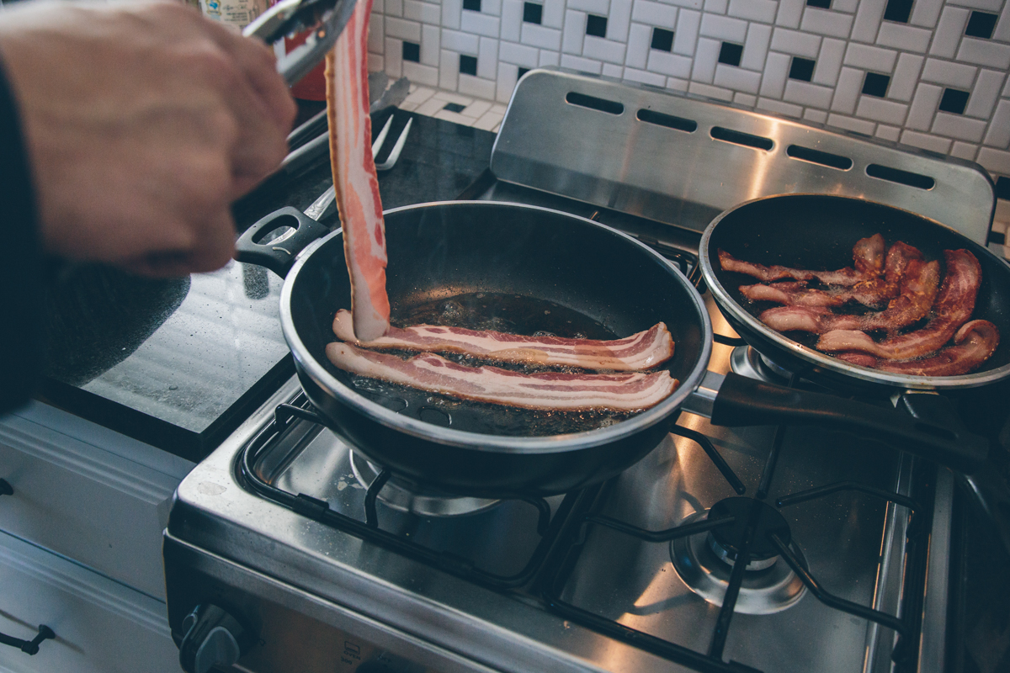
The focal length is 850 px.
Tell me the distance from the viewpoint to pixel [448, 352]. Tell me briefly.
Pixel [448, 352] sits 63.0 centimeters from the camera.

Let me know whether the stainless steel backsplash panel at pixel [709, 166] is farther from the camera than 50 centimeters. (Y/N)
Y.

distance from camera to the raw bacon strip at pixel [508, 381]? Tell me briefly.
The distance from the camera to the raw bacon strip at pixel [508, 381] is 59.4 centimeters.

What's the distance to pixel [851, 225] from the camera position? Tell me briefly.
The distance from the camera to pixel [851, 225] is 76.3 centimeters.

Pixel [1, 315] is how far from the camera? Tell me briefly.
The camera sees pixel [1, 315] at a depth of 34.1 centimeters.

